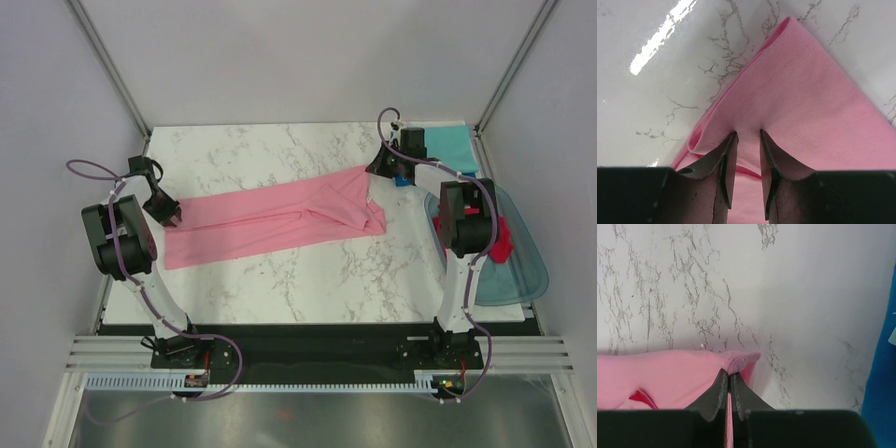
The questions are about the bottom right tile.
1. Should the TCP slide left or right to align with the blue strip @ [880, 392]?
right
2. Give me the depth of the blue strip @ [880, 392]. A rough figure will do. Say it as you would aloud.
eleven centimetres
